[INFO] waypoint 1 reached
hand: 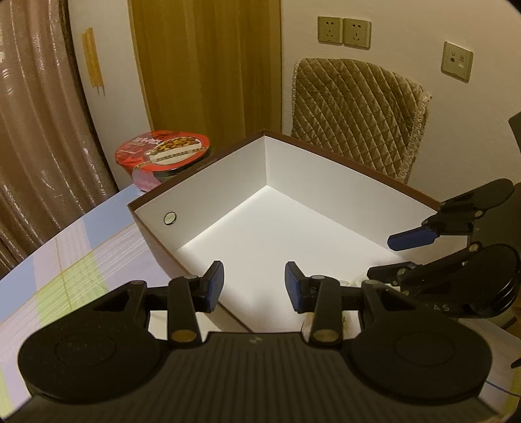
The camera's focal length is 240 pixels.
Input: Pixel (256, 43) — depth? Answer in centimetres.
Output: Around 61.3 centimeters.
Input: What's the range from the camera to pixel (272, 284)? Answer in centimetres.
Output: It's about 30.6 centimeters away.
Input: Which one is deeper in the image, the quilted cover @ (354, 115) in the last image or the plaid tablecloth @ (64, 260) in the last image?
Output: The quilted cover is further.
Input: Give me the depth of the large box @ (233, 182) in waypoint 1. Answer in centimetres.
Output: Maybe 38.3 centimeters.
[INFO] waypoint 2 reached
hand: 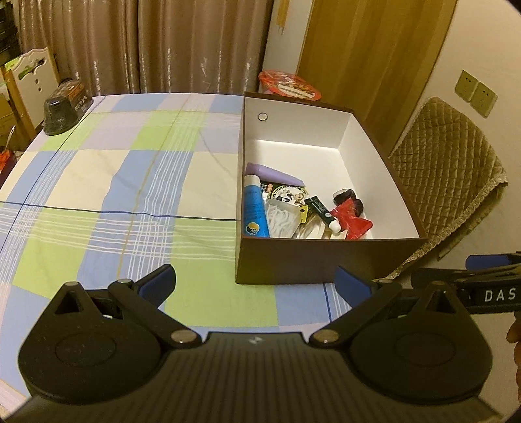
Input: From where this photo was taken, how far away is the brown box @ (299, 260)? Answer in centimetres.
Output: I'd say 27.1 centimeters.
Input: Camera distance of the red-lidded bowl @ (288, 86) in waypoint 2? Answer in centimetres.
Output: Approximately 55.6 centimeters.
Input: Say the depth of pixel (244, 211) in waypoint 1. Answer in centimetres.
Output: Roughly 40.7 centimeters.
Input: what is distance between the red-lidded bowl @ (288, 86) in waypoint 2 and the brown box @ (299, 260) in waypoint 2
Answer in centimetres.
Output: That's roughly 46.5 centimeters.
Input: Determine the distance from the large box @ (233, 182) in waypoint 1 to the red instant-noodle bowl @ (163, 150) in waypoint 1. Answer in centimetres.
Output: ~14.6 centimeters
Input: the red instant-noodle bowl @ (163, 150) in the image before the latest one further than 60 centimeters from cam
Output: Nope
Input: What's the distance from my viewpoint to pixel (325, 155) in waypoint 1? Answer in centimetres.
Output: Roughly 32.8 centimeters from the viewpoint.
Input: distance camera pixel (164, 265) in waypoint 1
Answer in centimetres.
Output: Maybe 28.5 centimeters.
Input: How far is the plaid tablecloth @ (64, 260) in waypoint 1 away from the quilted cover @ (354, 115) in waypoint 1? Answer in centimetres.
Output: Around 77.6 centimeters.
